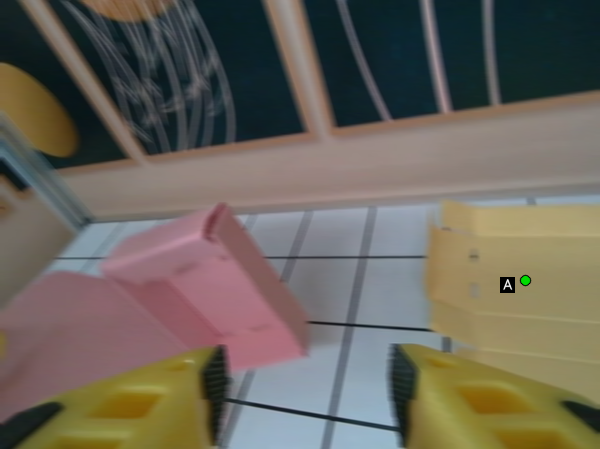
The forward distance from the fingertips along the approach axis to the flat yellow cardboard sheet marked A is 0.245 metres.
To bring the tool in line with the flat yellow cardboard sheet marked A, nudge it right.
